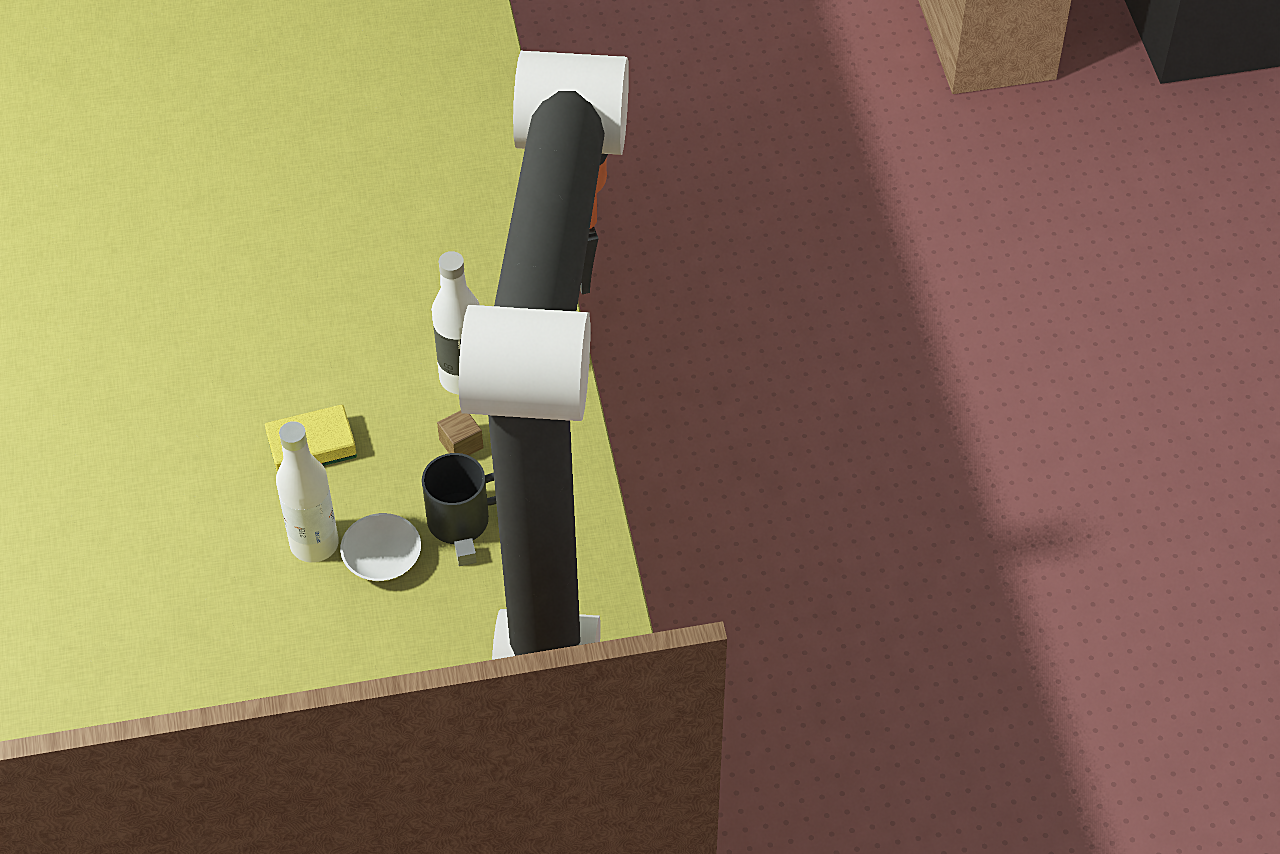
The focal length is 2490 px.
What's the camera-distance offset of the bowl at pixel (380,547) beyond pixel (517,303)? A rough figure will do. Spell it out.

Two feet.

Looking at this photo, what's the depth of the block at pixel (465,552)? A rough figure will do. Spell it out.

Ten feet.

Camera-to-pixel (574,146) range? A rough figure will do. Spell it out.

Eight feet.

Can you see whether pixel (1199,243) or the bottle at pixel (305,498) is farther from the camera?

Pixel (1199,243).

In this picture, how far from the camera is the sponge at pixel (320,434)? A rough figure will do. Spell it out.

Ten feet.

Is pixel (286,482) at a shallower depth than pixel (561,430)? (Y/N)

N.

Tell me if pixel (529,531) is nearer to the camera than 3 feet. (Y/N)

N.

Where along the depth axis is pixel (618,434), counting from the camera? A rough figure will do. Spell it out.

Thirteen feet.

